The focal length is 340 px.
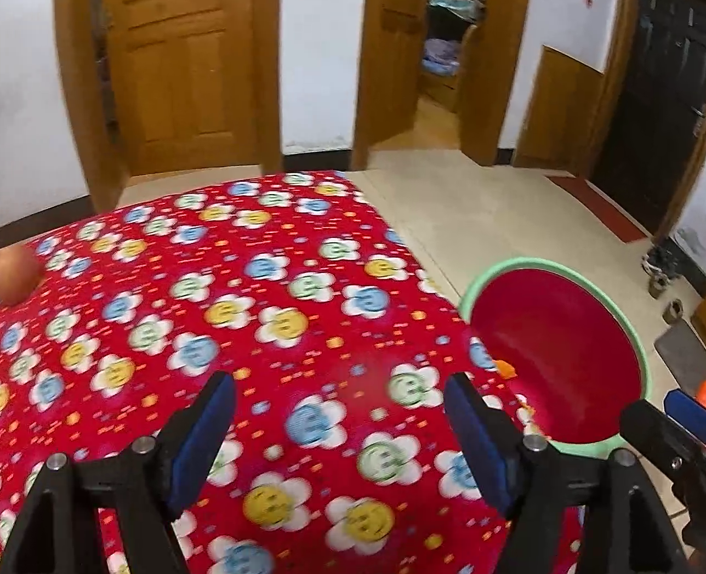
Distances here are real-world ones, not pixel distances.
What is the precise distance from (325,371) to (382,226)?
193 mm

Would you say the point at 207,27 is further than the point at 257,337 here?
Yes

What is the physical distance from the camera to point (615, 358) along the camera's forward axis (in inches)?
12.41

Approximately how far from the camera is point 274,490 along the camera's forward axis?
16.9 cm

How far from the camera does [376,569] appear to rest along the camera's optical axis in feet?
0.453

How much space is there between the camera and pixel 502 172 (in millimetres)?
1915

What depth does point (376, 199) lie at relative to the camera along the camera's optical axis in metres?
1.505

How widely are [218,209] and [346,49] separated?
1.270 m

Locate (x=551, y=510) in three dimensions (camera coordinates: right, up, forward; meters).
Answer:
(0.041, -0.046, 0.049)

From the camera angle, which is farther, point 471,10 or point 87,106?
point 471,10

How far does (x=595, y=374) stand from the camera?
0.350 m

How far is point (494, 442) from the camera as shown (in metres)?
0.076

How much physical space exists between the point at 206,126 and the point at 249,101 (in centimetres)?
26.4

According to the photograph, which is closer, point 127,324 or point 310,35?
point 127,324

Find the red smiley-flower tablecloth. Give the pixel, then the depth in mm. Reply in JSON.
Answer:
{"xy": [238, 308], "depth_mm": 266}

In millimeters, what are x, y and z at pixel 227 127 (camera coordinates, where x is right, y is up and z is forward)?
(-629, 809, 1486)

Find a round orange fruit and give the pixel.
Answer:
[13, 276]

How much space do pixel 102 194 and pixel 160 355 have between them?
1557 millimetres

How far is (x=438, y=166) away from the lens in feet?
6.056
